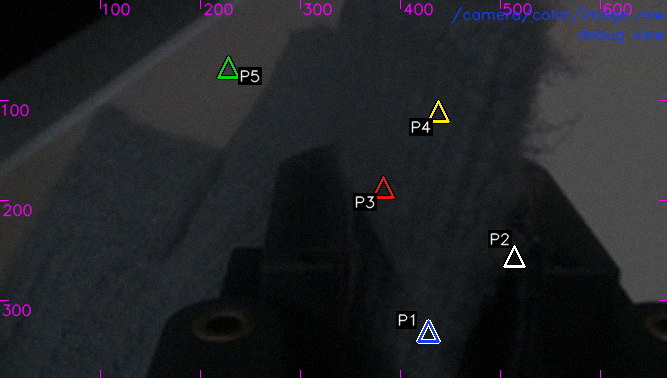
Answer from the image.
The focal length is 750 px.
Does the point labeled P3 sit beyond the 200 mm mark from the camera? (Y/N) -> N
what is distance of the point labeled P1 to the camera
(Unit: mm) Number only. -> 83
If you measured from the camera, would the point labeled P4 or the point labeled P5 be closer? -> point labeled P4
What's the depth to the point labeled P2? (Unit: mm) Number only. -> 83
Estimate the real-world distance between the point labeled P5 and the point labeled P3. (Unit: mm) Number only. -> 152
